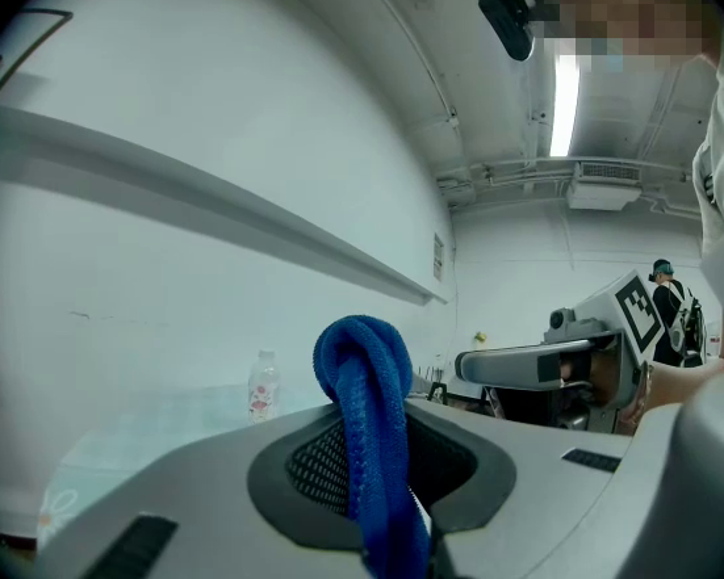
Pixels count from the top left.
> The spot at (418,348) or the spot at (276,290), farther from camera?
The spot at (418,348)
> Could you tell me how far apart the blue cloth near (364,380) and the spot at (331,151) really are?
115.0 cm
> Looking at this photo, what's the depth of the blue cloth near (364,380)?
8.6 cm
> Depth estimate for the spot at (331,151), please.
93.1 cm
> Is the separation between the spot at (507,373) and the camera under 5.5 cm? Return a boolean.
False
